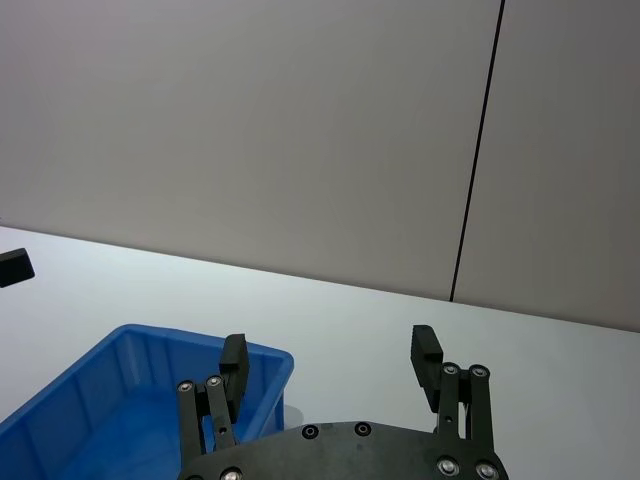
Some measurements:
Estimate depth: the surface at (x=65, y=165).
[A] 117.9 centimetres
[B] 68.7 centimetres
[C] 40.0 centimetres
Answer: [B] 68.7 centimetres
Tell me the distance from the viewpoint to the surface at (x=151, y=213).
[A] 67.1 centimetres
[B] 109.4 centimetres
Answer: [A] 67.1 centimetres
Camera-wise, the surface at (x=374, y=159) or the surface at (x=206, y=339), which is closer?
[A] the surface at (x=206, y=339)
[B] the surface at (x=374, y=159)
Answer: [A] the surface at (x=206, y=339)
